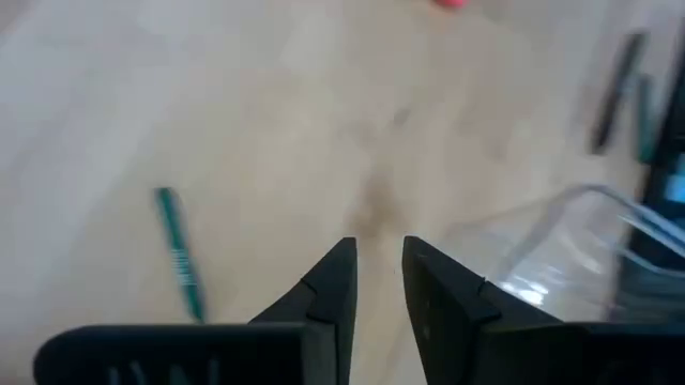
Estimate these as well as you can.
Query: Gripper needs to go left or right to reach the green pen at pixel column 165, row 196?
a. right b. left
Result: b. left
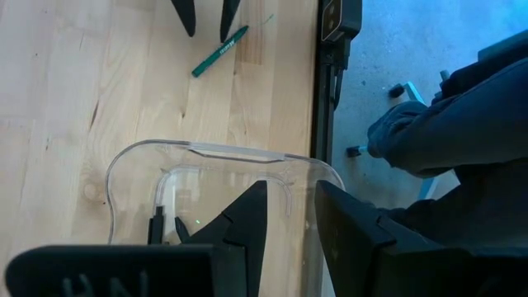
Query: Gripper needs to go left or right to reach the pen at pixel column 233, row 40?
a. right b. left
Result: b. left
